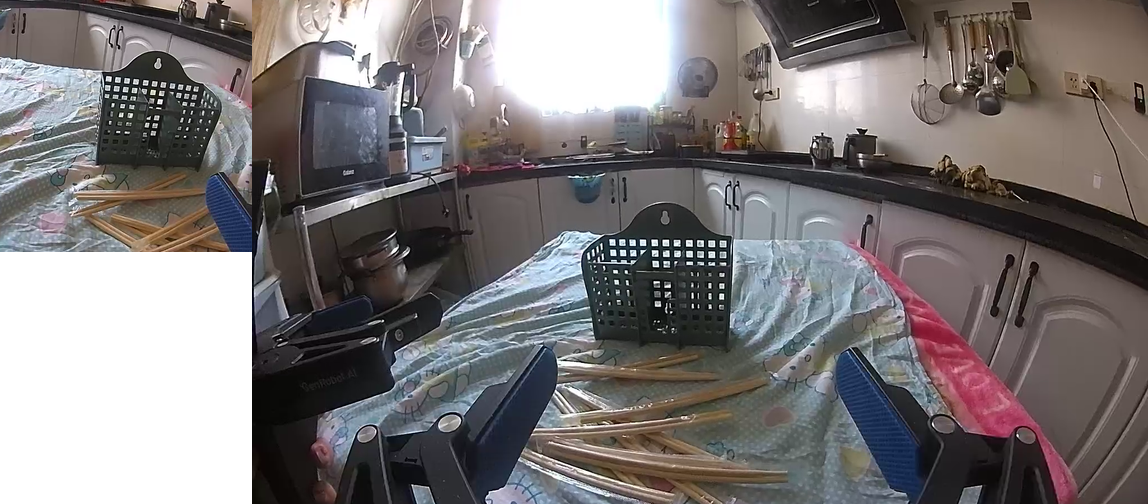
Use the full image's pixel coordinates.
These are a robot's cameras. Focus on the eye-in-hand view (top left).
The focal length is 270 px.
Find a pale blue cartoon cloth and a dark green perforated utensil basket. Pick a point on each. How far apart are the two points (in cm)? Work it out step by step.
Pale blue cartoon cloth: at (13, 143), depth ≈ 41.5 cm
Dark green perforated utensil basket: at (157, 121), depth ≈ 37.8 cm
Gap across the image ≈ 22.2 cm
Depth gap = 41.5 - 37.8 = 3.7 cm
Distance = √(gap across the image² + depth gap²) = √(22.2² + 3.7²) = 22.5 cm
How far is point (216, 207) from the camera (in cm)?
9.6
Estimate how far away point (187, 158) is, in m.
0.401
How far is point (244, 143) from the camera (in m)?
0.501
